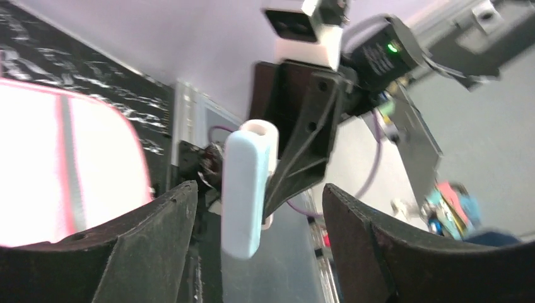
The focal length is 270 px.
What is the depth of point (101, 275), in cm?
6.2
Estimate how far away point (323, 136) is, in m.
0.23
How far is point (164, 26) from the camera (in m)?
0.56
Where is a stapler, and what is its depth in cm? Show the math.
Pixel: (246, 190)
Opposite edges: (241, 259), (254, 119)
Size in the image = √((254 − 241)² + (259 − 119)²) = 141 px
Physical size ≈ 10.7 cm
Distance = focal length × physical size ÷ size in the image = 270 × 10.7 ÷ 141 = 20.5 cm
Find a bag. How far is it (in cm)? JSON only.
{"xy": [64, 164], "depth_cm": 20.7}
